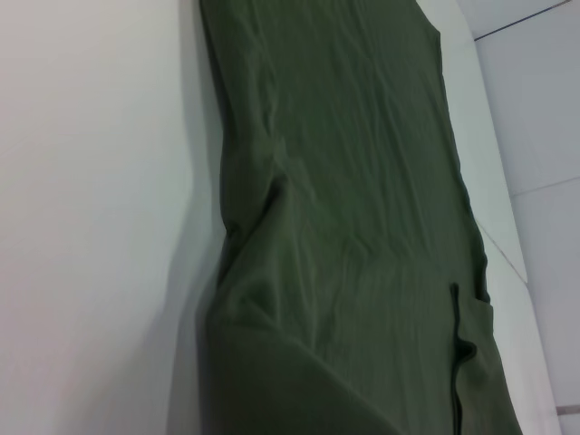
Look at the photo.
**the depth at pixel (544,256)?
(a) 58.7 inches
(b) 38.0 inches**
b

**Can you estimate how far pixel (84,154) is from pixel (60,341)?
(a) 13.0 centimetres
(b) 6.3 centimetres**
b

